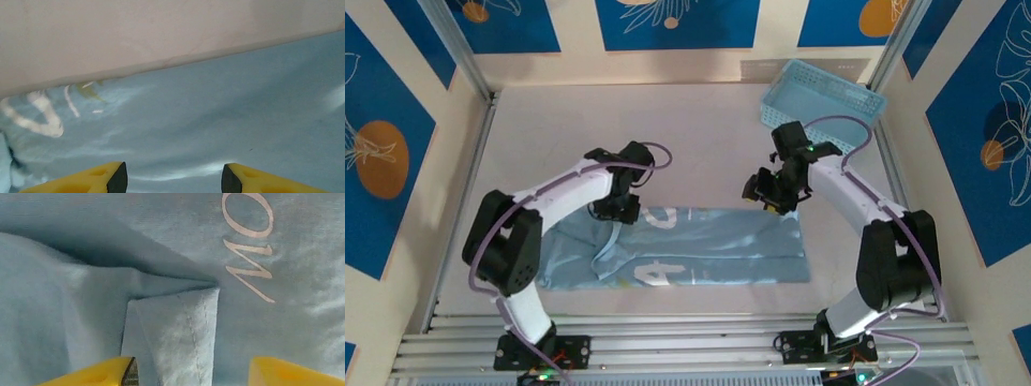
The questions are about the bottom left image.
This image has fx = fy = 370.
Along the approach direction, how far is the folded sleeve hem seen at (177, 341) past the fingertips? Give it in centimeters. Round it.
2 centimetres
